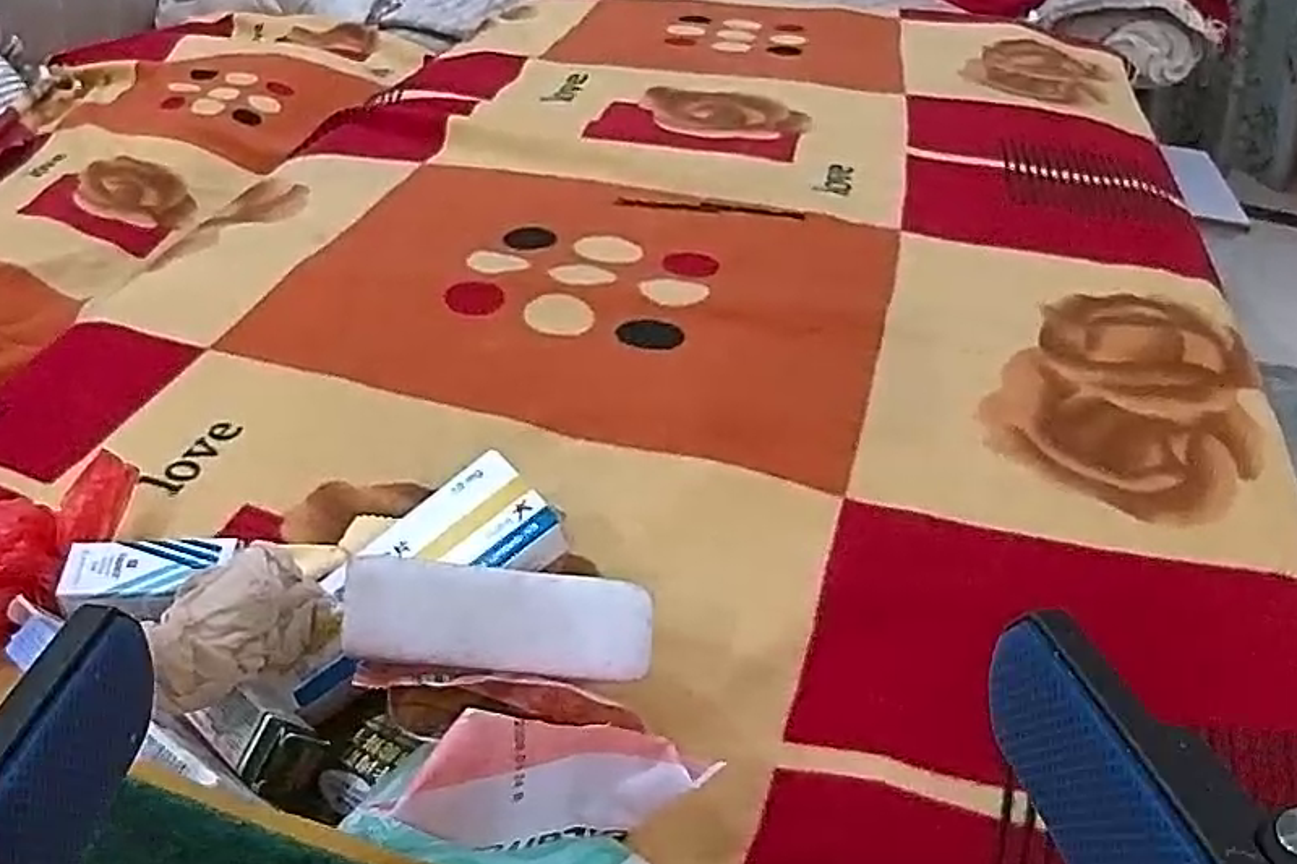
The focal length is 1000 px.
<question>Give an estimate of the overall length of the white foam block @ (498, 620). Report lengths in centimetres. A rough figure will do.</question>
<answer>approx. 9 cm</answer>
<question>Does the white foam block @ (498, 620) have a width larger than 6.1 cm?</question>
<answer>no</answer>
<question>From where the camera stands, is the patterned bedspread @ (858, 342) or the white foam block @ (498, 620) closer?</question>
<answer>the white foam block</answer>
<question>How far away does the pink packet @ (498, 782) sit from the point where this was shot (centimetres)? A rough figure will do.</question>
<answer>approx. 24 cm</answer>
